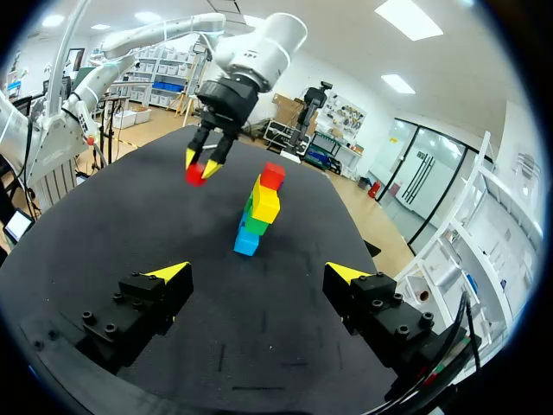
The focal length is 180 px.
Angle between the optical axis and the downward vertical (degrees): 60
